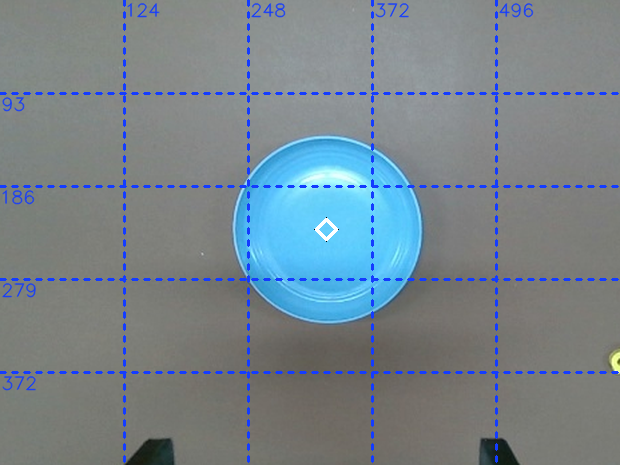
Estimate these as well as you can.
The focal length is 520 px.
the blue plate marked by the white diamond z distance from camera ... 22 inches
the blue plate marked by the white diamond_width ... 8 inches
